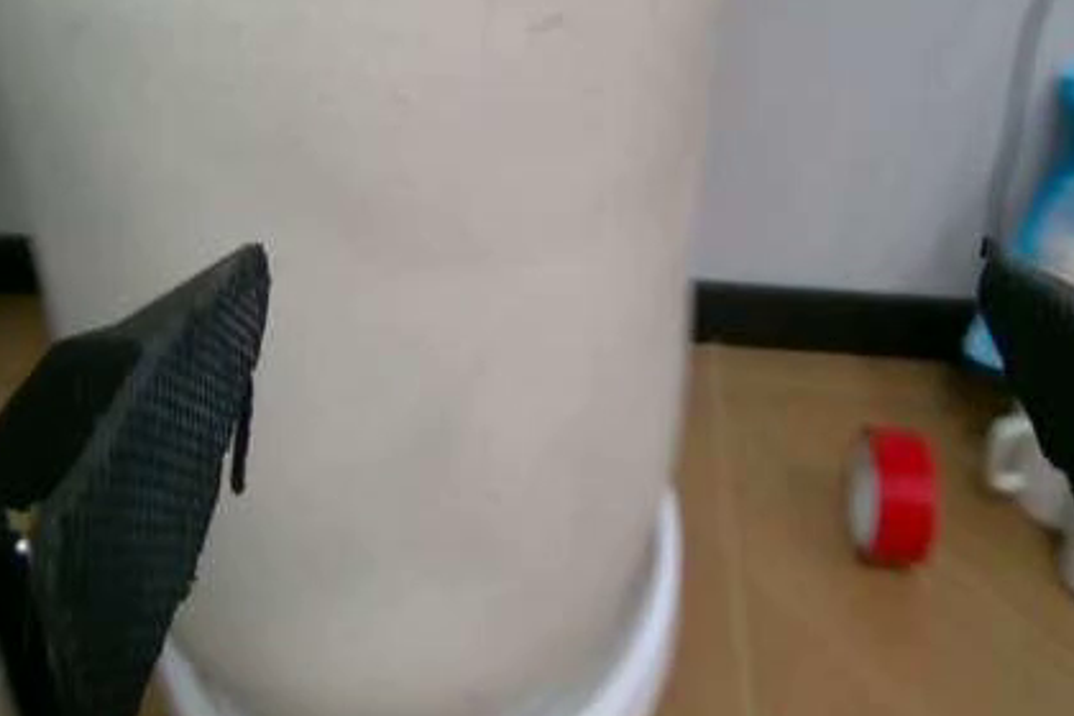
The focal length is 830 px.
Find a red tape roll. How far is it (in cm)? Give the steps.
Location: (893, 497)
Endpoints: (847, 497), (937, 497)
Apparent span = 937 − 847 = 90 px
Real span ≈ 7.8 cm
Distance = focal length × real span / apparent span = 830 × 7.8 / 90 = 71.9 cm
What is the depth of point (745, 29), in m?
0.838
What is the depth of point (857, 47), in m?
0.831
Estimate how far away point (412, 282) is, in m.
0.344
